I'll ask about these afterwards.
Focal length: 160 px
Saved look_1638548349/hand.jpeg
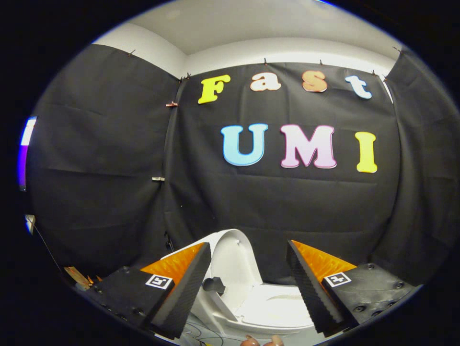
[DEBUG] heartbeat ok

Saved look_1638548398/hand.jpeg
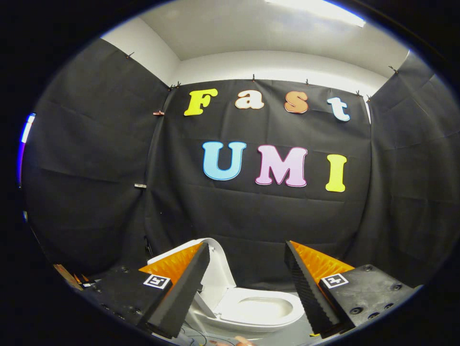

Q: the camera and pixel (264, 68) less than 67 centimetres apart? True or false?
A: False.
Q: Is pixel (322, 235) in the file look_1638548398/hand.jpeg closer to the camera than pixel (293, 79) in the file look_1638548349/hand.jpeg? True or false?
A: True.
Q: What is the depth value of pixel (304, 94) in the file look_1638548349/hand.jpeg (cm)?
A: 94.0 centimetres.
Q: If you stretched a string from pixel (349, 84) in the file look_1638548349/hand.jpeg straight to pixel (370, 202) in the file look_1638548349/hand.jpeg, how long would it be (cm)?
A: 108.1 centimetres.
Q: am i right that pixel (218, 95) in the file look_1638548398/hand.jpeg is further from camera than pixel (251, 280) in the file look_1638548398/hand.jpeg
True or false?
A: True.
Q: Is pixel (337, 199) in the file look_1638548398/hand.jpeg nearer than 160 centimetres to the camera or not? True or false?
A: True.
